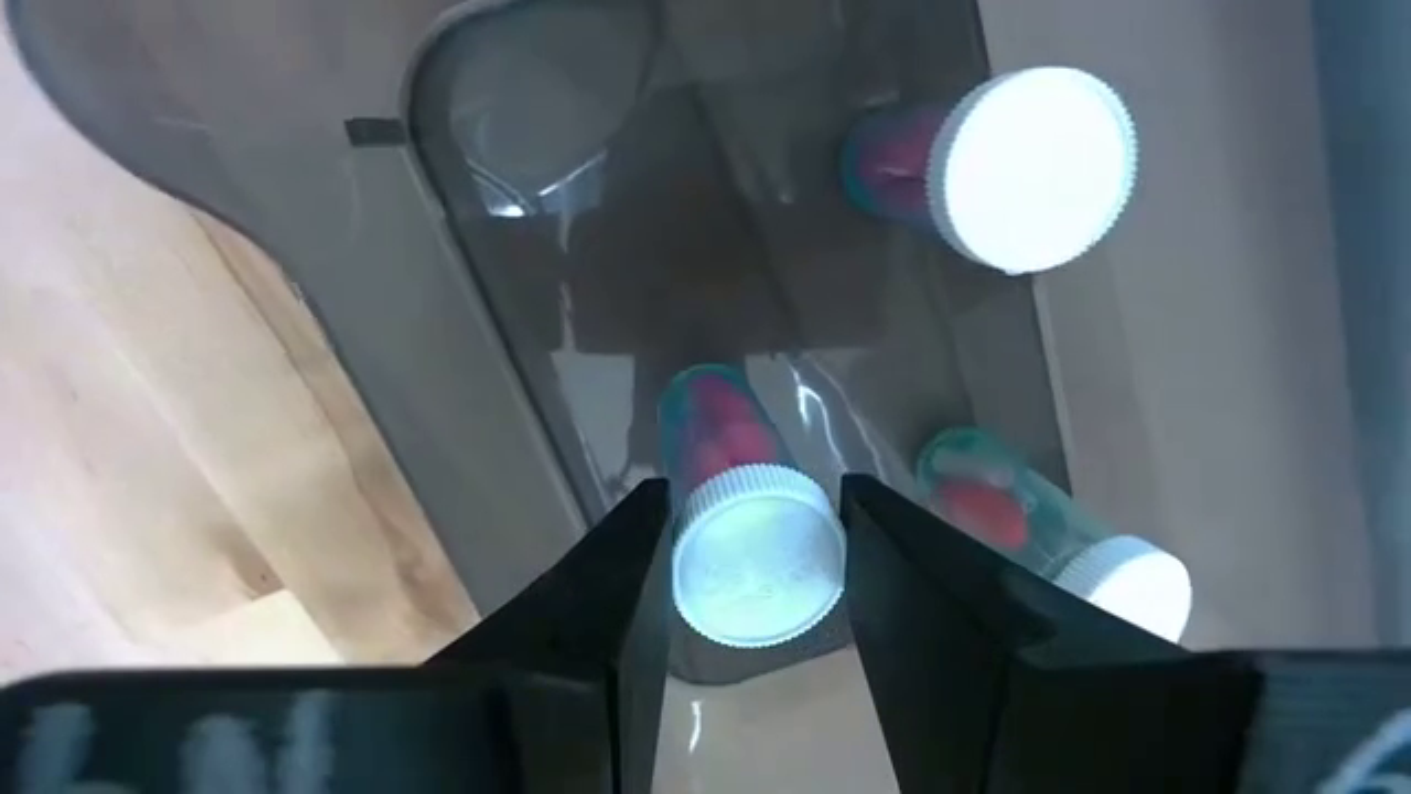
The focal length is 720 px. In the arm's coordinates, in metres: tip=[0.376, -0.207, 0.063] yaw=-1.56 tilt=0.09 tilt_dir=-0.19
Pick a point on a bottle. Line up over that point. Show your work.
Bottle: at (746, 541)
Where the gripper would land: (770, 515)
Offset right in the picture ≈ -0.005 m
Offset up in the picture ≈ 0.003 m
Picture right, in the arm's axes = (cos(yaw), sin(yaw)) = (cos(-1.56), sin(-1.56)) = (0.011, -1.000)
Picture up, in the arm's axes = (-sin(yaw), cos(yaw)) = (1.000, 0.011)
Move = offset right · picture right + offset up · picture up = -0.005 · (0.011, -1.000) + 0.003 · (1.000, 0.011) = (0.003, 0.005) m
Target = tip + move = (0.376, -0.207) + (0.003, 0.005) = (0.379, -0.202) m
Distance to move = √(0.003² + 0.005²) = 0.006 m
Lined up before the move (within 0.02 m)? 0.006 < 0.02, so yes
